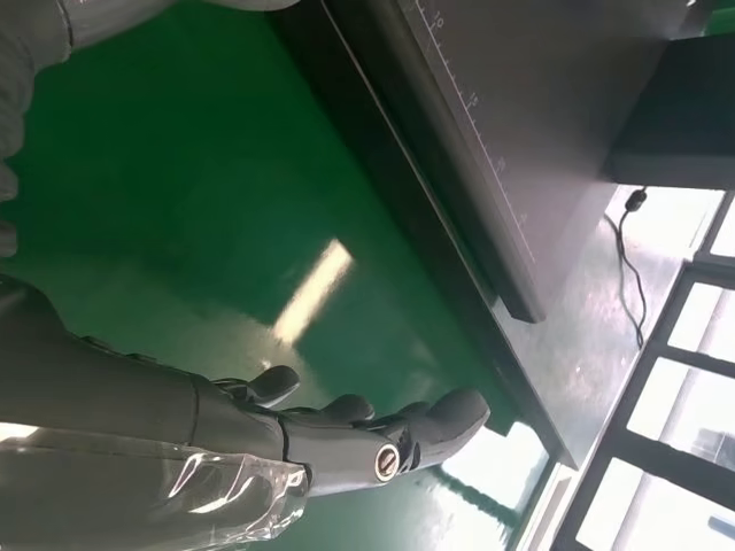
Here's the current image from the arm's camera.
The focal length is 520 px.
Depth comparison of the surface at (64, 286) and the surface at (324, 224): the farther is the surface at (324, 224).
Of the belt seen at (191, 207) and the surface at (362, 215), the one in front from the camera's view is the belt seen at (191, 207).
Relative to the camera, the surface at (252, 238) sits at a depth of 28.0 centimetres.
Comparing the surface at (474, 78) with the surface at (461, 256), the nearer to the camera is the surface at (474, 78).
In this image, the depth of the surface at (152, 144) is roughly 23.5 centimetres.
